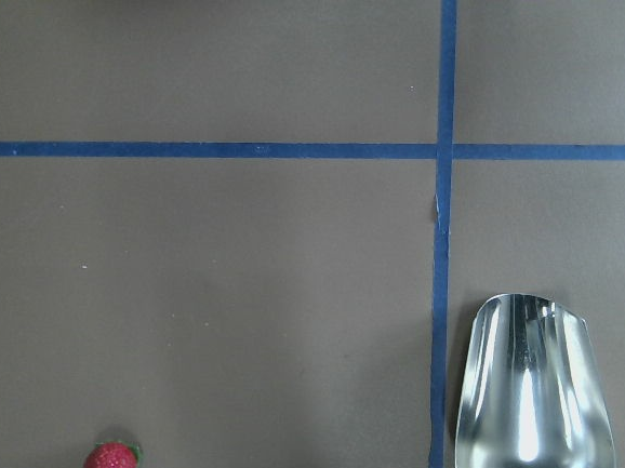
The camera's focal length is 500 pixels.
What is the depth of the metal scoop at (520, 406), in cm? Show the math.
True size ≈ 9.6 cm
Opposite edges: (459, 406), (606, 406)
Size in pixels = 606 − 459 = 147 px
Depth = focal length × true size / size in pixels = 500 × 9.6 / 147 = 32.7 cm
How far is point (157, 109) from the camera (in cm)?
33.0
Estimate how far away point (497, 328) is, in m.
0.327
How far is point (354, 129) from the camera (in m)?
0.328
